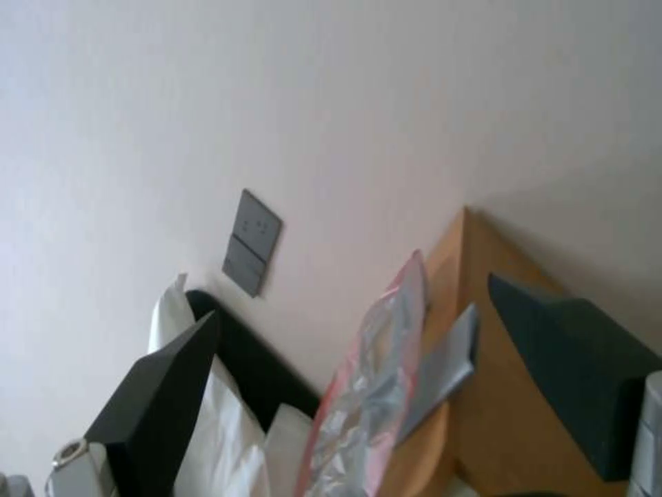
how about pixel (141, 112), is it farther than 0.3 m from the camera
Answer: Yes
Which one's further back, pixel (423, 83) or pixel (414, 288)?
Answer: Pixel (423, 83)
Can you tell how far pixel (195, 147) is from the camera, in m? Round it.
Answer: 0.65 m
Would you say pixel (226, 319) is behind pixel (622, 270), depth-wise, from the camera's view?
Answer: Yes
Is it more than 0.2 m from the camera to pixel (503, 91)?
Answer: Yes
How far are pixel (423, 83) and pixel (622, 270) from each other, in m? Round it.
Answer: 0.33 m
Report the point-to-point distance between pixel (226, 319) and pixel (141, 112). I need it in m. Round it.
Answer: 0.38 m
